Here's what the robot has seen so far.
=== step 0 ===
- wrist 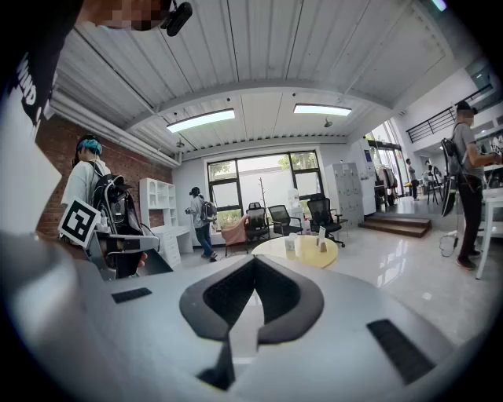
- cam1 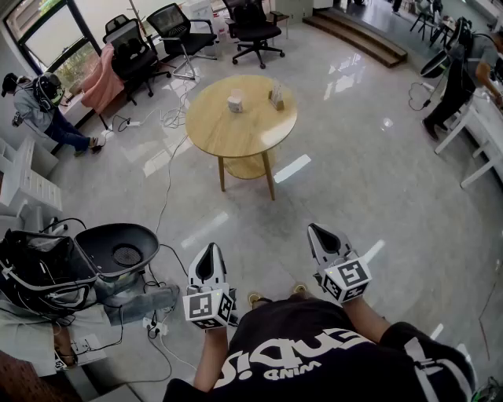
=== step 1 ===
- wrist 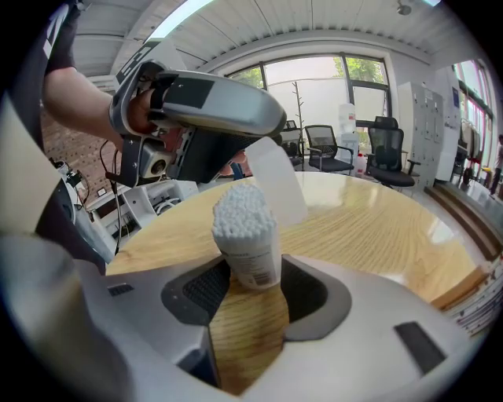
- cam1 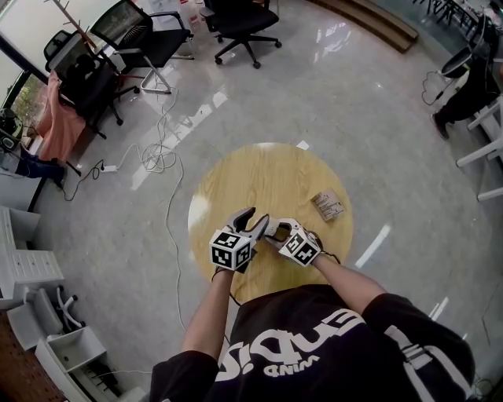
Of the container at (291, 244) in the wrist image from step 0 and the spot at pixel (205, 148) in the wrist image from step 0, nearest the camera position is the container at (291, 244) in the wrist image from step 0.
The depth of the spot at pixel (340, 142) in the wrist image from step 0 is 3.30 m.
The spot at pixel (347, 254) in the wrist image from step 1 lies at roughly 0.11 m from the camera.
